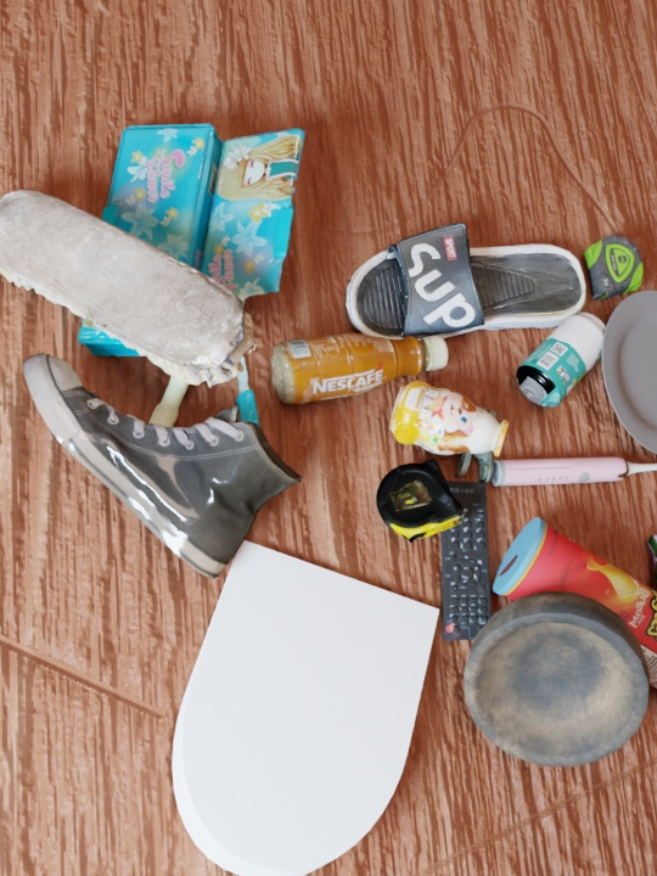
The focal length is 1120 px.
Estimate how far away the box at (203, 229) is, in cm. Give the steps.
Opposite edges: (135, 125), (135, 356)
True size parallel to the image plane ≈ 20.8 cm
Apparent size = 356 − 125 = 231 px
Distance from the camera = focal length × true size / apparent size = 1120 × 20.8 / 231 = 100.8 cm
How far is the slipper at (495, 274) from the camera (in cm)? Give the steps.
Opposite edges: (346, 287), (586, 280)
True size parallel to the image plane ≈ 24.1 cm
Apparent size = √((586 − 346)² + (287 − 280)²) = 240 px
Distance from the camera = focal length × true size / apparent size = 1120 × 24.1 / 240 = 112.5 cm
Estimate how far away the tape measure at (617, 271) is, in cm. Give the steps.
Opposite edges: (609, 235), (621, 294)
True size parallel to the image plane ≈ 6.5 cm
Apparent size = √((621 − 609)² + (294 − 235)²) = 60 px
Distance from the camera = focal length × true size / apparent size = 1120 × 6.5 / 60 = 121.3 cm
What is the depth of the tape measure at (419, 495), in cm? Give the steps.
Opposite edges: (399, 465), (433, 535)
True size parallel to the image plane ≈ 7.2 cm
Apparent size = √((433 − 399)² + (535 − 465)²) = 78 px
Distance from the camera = focal length × true size / apparent size = 1120 × 7.2 / 78 = 103.4 cm
